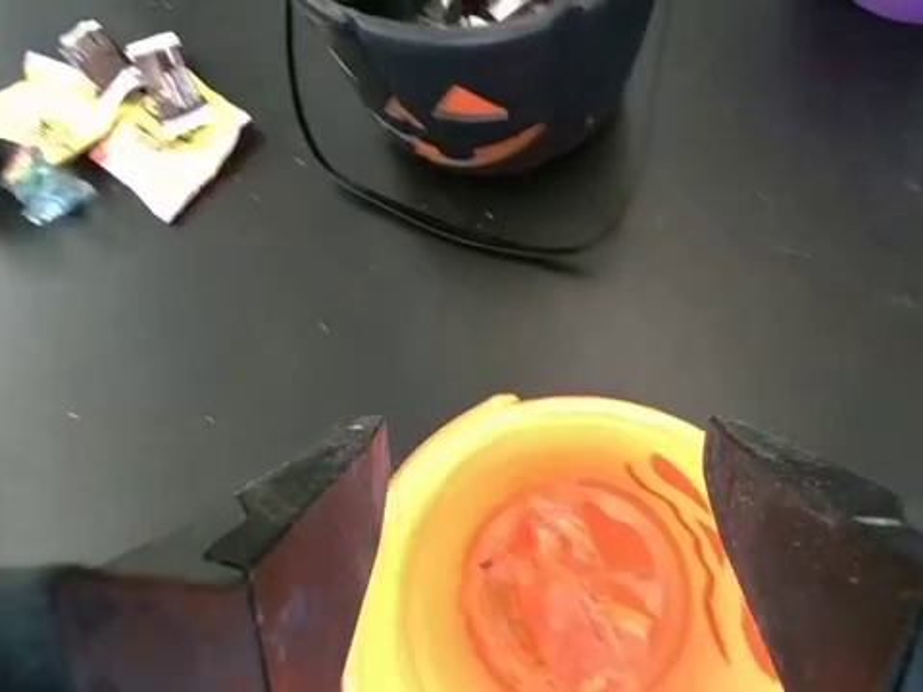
From the end effector fingertips to the orange plastic bowl at (550, 560) it is 0.199 m.
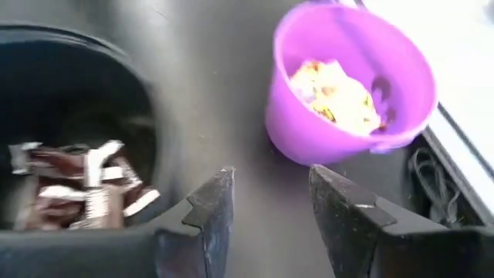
From the end effector fingertips to the purple bowl at (339, 92) it is 0.163 m.
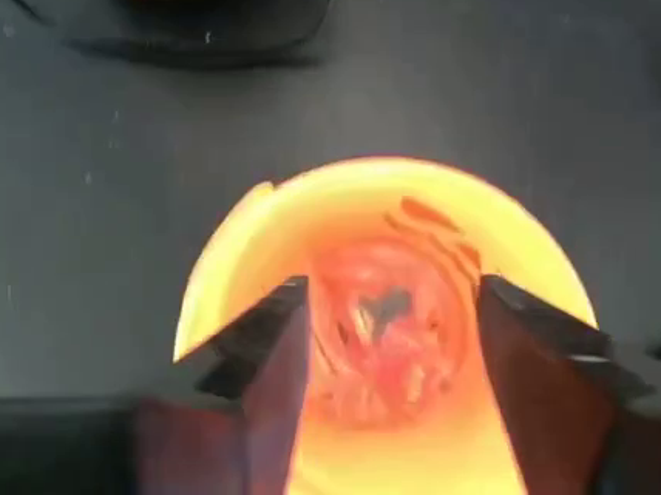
From the end effector fingertips to the orange bowl at (383, 318) it is 0.171 m.
